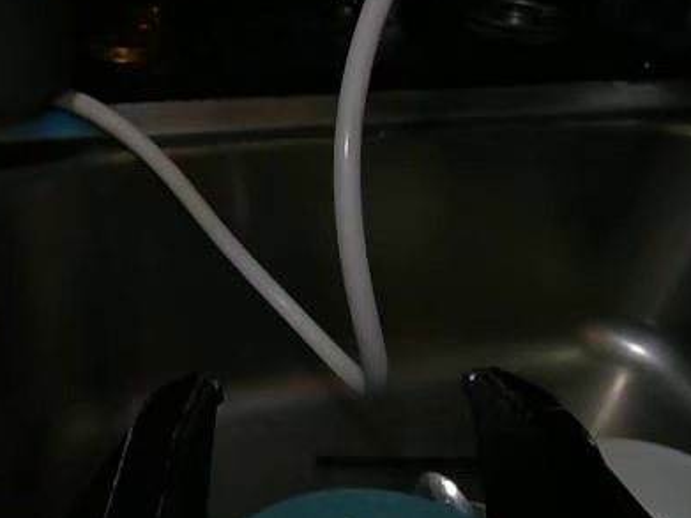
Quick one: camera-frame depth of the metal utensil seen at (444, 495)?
16.4in.
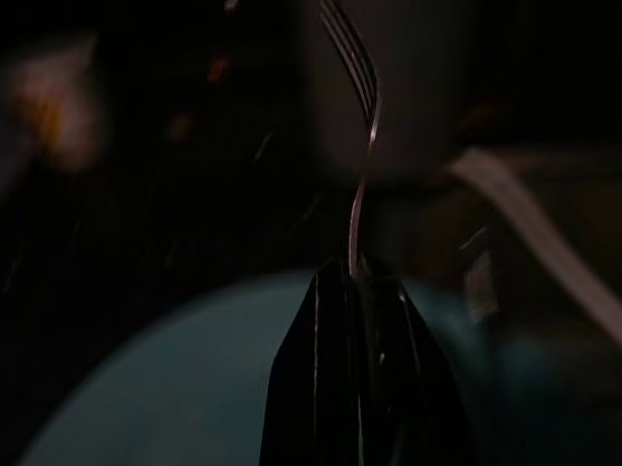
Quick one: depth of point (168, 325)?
8.3in.
